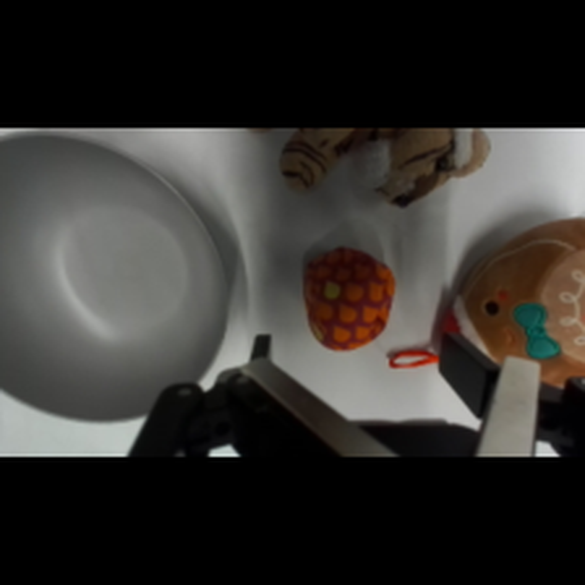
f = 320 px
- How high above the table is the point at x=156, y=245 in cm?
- 0.0 centimetres.
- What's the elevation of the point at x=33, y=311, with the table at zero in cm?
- 2.0 centimetres.
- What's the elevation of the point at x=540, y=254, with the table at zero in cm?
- 5.1 centimetres.
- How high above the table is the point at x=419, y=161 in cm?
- 5.0 centimetres.
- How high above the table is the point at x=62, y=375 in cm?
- 3.7 centimetres.
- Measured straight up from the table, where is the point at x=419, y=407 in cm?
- 0.0 centimetres.
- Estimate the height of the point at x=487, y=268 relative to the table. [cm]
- 2.9 centimetres.
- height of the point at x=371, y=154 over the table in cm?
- 4.4 centimetres.
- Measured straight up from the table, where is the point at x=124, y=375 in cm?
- 2.5 centimetres.
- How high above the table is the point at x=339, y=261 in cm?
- 3.5 centimetres.
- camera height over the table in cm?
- 23.8 centimetres.
